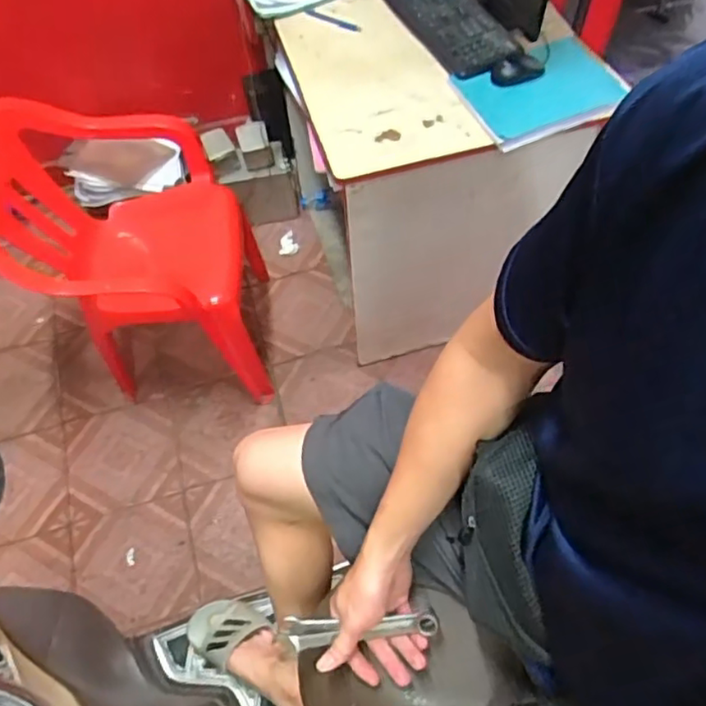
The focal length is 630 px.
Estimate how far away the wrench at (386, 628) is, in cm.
64.1
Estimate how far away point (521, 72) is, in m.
1.22
